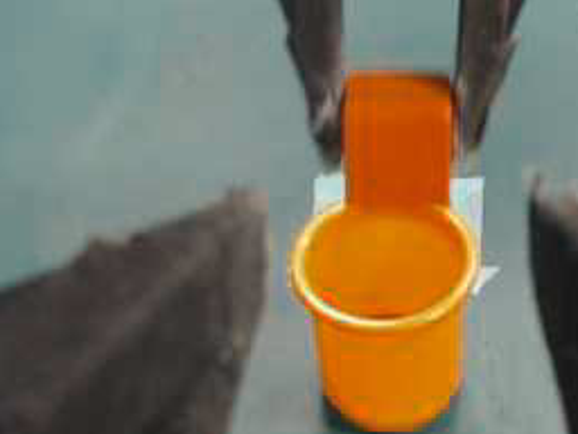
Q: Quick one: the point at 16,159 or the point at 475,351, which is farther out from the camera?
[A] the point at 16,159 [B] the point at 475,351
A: A
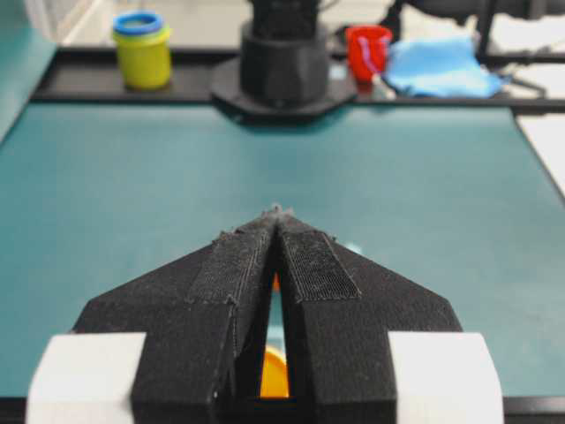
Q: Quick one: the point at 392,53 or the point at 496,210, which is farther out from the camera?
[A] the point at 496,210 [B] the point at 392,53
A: B
